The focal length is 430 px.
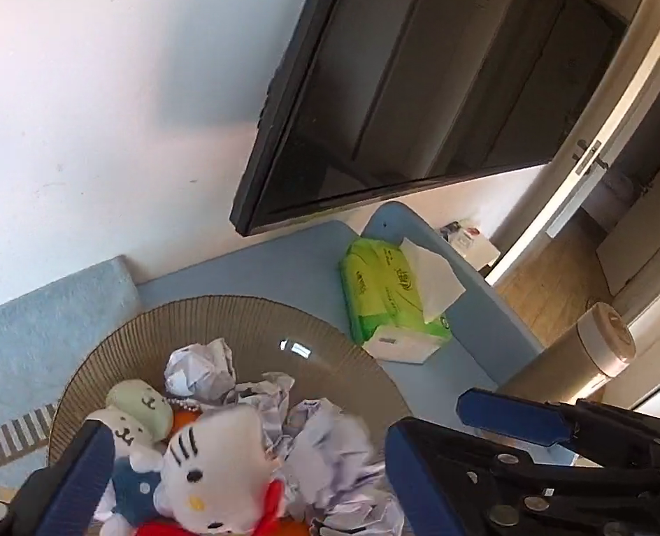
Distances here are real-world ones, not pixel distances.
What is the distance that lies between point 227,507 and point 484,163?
0.505 m

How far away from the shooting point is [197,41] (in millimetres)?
250

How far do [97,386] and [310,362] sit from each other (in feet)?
0.570

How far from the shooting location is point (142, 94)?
249 mm

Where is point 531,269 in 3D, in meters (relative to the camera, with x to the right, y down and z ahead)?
(1.559, -0.022, 3.064)

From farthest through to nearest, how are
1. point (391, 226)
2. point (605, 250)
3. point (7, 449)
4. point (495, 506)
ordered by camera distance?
point (605, 250) > point (391, 226) > point (7, 449) > point (495, 506)

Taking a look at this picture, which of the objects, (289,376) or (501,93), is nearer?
(289,376)

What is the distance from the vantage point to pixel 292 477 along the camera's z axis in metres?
0.277

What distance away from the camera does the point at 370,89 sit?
9.75 inches

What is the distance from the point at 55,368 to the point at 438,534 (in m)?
0.330

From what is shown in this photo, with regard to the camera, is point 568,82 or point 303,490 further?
point 568,82

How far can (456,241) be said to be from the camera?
1.143m

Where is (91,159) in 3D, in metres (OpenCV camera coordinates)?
(-0.159, -0.079, 0.256)

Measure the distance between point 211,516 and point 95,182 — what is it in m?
0.236

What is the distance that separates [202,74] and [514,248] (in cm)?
189.7

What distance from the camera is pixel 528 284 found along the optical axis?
113.43 inches

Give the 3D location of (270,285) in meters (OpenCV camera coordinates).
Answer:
(-0.065, 0.019, 0.473)

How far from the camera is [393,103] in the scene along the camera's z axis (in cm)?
27.8

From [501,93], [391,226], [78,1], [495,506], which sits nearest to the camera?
[495,506]

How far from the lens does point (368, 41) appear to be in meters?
0.212

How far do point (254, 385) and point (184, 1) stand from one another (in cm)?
27.5

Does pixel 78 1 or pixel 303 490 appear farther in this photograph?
pixel 303 490

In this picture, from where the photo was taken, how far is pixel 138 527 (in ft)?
0.608
